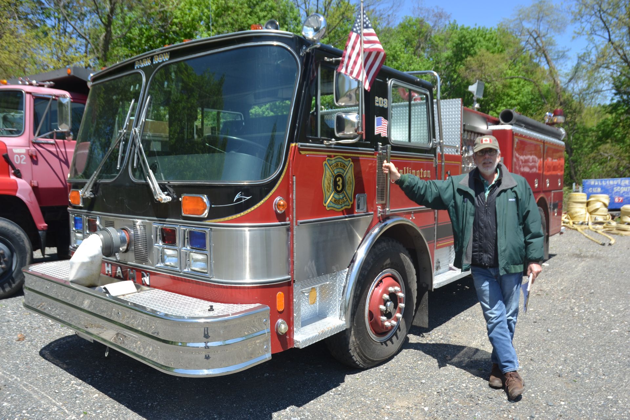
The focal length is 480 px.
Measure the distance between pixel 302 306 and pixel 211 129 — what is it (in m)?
1.34

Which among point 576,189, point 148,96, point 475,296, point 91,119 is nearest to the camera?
point 148,96

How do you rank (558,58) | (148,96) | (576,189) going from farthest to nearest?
(558,58), (576,189), (148,96)

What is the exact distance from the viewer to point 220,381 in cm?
376

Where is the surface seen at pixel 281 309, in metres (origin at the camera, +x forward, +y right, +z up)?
(2.99, -0.21, -0.63)

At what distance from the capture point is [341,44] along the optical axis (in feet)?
78.0

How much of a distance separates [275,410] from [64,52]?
15.1m

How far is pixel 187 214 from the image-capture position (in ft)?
9.89

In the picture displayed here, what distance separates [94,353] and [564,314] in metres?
5.06

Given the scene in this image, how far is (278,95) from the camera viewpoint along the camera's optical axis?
3.06 metres

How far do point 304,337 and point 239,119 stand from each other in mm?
1455

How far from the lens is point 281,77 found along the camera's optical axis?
10.0 feet

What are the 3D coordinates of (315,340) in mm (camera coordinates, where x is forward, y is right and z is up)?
(3125, 5, -857)

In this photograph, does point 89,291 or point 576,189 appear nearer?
point 89,291

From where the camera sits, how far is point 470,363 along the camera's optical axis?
4180 mm

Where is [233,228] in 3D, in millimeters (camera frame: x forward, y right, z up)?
(2832, -484, -112)

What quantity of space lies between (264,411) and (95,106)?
2922 millimetres

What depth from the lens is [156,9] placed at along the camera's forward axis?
1606cm

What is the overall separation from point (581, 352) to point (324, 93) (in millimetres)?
3388

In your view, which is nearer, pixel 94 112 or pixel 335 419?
pixel 335 419

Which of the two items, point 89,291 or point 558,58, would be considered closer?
point 89,291

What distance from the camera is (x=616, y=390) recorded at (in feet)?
11.9

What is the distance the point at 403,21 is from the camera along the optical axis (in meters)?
42.8
